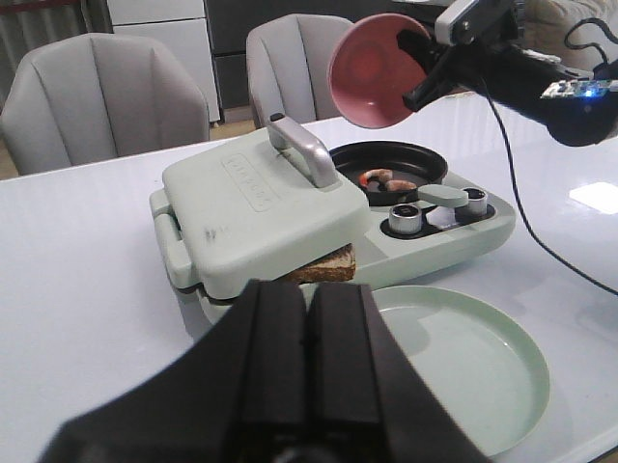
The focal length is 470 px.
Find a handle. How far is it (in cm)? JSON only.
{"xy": [286, 134], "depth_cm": 48.2}
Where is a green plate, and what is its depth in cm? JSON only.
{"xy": [479, 362], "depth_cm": 40.2}
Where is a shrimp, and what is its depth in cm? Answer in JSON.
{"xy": [382, 174], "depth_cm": 60.1}
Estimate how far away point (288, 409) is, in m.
0.073
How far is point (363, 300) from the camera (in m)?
0.106
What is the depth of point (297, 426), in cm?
7.1
